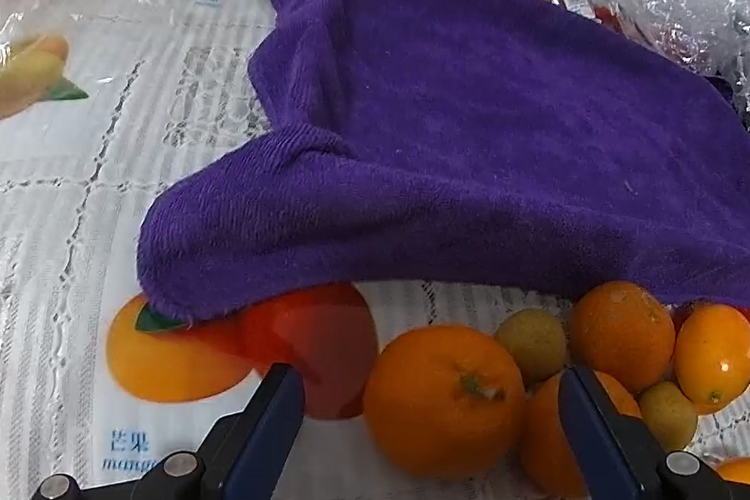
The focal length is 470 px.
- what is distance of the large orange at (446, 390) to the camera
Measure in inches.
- The large orange at (446, 390) sits about 4.1 in away.
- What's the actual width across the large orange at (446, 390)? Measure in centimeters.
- About 4.0 cm.
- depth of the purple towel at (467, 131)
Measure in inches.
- The purple towel at (467, 131) sits about 8.4 in away.
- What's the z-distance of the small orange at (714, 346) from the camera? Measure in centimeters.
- 13.0 cm or so.
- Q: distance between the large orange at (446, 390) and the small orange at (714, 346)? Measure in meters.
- Best guess: 0.093 m.
